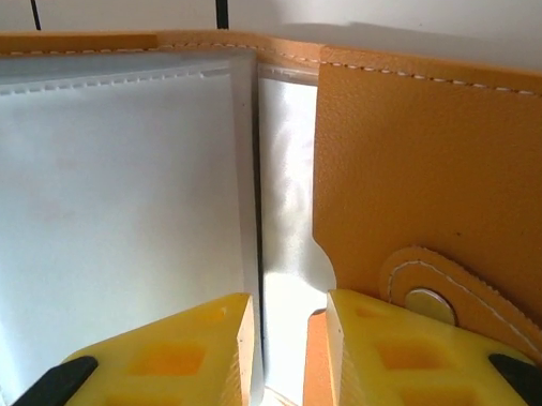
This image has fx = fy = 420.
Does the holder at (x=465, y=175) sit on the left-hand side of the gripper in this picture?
no
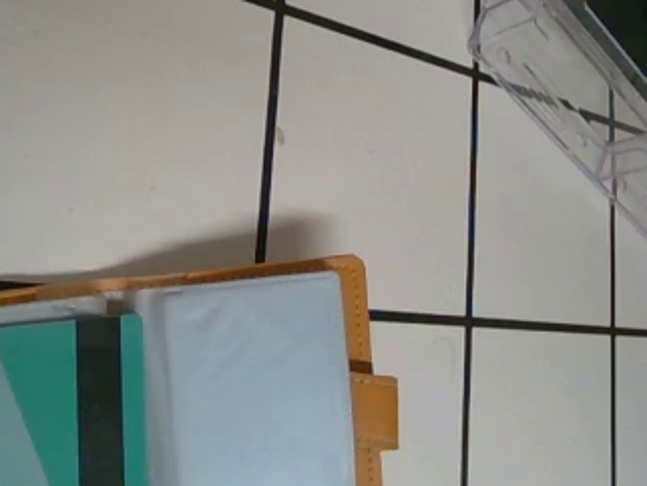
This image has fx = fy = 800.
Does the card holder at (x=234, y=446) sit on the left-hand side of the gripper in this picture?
yes
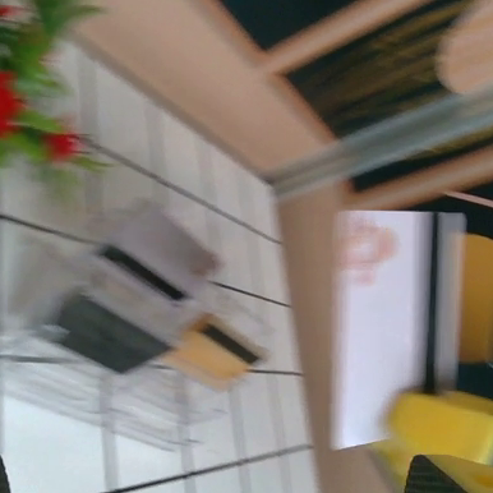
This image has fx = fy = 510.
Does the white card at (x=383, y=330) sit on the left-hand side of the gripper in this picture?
no
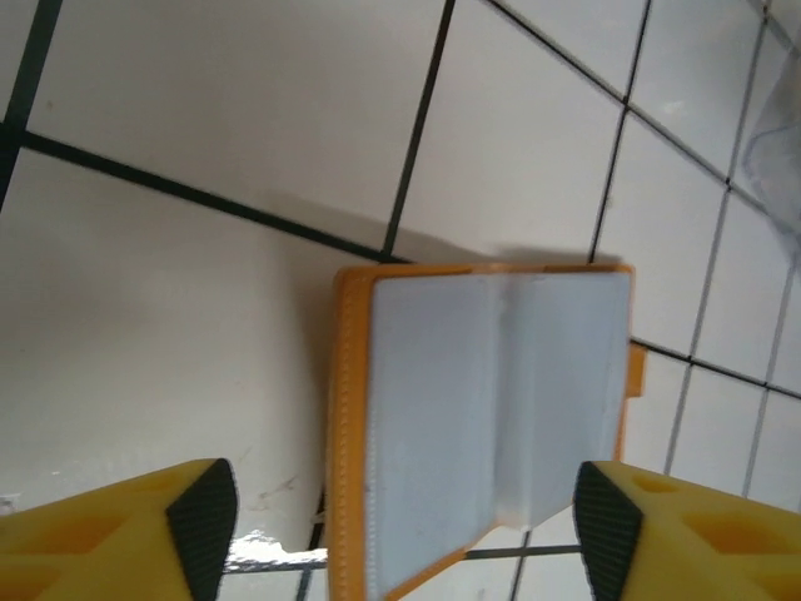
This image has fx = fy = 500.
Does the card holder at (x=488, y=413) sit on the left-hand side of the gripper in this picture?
no
